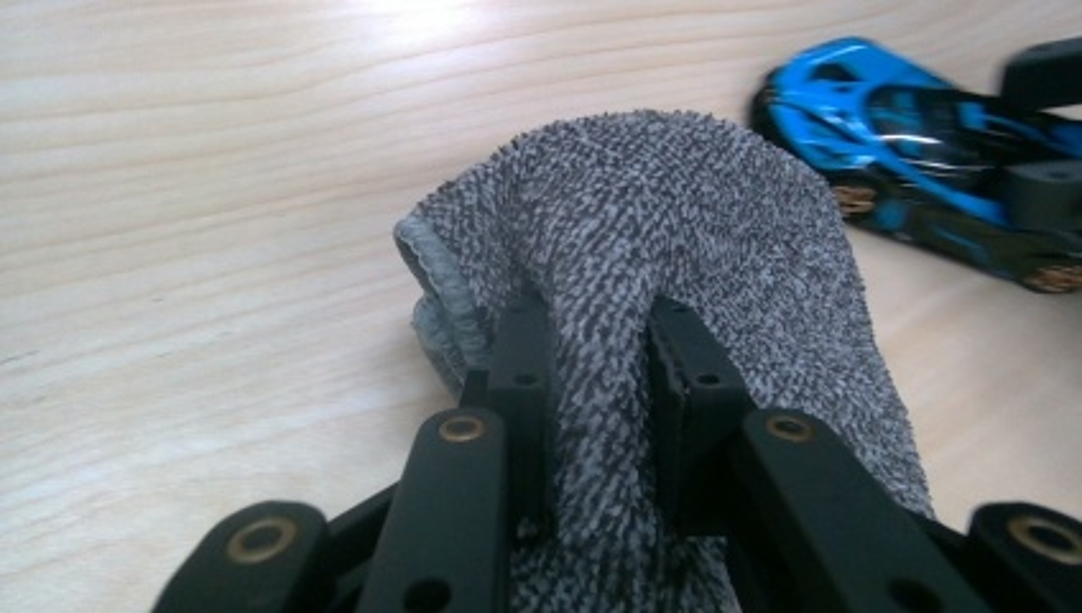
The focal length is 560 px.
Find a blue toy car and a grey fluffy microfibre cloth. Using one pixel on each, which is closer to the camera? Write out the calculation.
Blue toy car: pixel (948, 167), depth ≈ 18.2 cm
Grey fluffy microfibre cloth: pixel (634, 208), depth ≈ 8.6 cm
Compare the depths: 8.6 < 18.2
Closer: grey fluffy microfibre cloth
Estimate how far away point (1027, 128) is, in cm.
18.4
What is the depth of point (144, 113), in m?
0.149
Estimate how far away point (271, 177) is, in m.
0.151
